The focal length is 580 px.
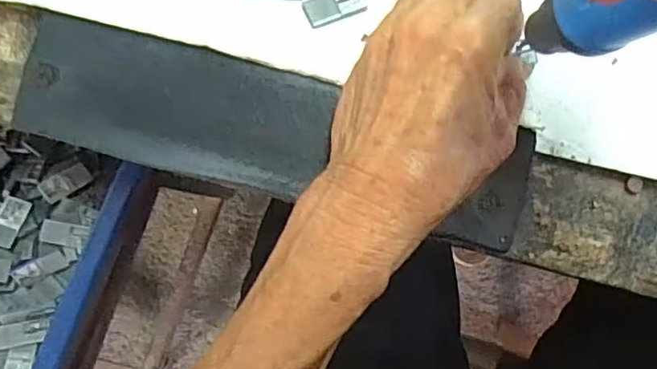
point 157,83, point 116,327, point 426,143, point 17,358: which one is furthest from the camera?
point 116,327

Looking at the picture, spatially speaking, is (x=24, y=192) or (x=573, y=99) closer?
(x=573, y=99)

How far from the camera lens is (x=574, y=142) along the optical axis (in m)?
0.26

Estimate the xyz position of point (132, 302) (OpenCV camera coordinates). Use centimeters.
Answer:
(-28.5, 17.5, 89.5)

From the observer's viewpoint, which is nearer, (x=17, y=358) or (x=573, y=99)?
(x=573, y=99)

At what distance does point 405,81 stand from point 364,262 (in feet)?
0.21

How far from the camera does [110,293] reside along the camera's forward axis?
42.9 cm

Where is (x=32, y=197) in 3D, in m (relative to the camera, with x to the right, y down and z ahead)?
(-0.174, 0.007, 0.365)

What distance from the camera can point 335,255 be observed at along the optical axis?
0.20 m

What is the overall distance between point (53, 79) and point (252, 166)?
8.4 centimetres

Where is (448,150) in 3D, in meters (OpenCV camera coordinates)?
(0.043, -0.012, 0.199)

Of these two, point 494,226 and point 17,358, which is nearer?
point 494,226

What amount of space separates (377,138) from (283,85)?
60 millimetres

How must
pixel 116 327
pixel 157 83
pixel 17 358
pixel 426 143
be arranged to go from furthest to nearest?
pixel 116 327
pixel 17 358
pixel 157 83
pixel 426 143

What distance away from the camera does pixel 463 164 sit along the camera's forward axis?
203mm

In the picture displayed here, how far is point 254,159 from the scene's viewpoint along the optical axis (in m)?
0.24

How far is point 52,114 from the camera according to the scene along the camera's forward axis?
23.8cm

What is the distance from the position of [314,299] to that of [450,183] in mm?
63

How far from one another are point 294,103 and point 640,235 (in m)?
0.17

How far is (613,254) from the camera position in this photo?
0.26m

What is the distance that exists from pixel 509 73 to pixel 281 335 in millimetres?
140

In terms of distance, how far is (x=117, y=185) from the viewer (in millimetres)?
350

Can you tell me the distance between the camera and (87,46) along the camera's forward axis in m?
0.24
